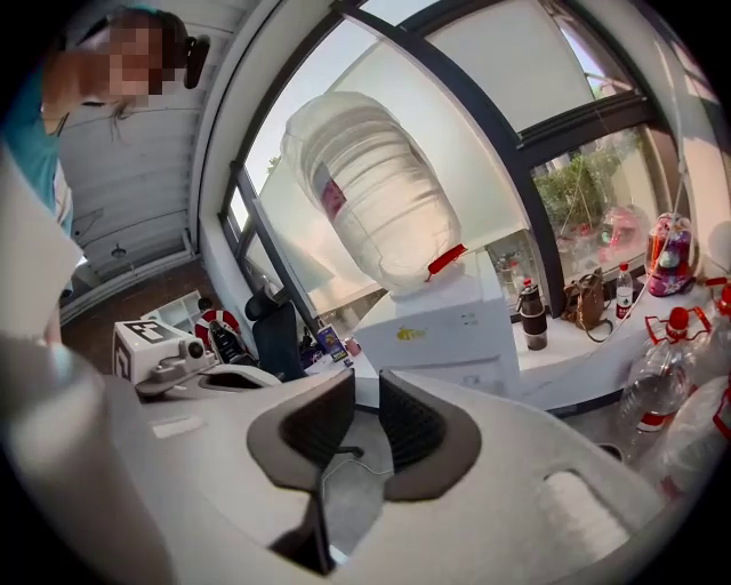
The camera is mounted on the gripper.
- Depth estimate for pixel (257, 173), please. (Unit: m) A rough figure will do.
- 1.24 m.
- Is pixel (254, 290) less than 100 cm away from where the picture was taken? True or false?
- False.
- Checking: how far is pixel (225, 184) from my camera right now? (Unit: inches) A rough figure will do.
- 58 in.
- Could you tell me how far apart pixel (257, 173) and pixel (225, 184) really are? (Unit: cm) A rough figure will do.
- 66 cm.
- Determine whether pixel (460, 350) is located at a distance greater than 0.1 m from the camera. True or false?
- True.
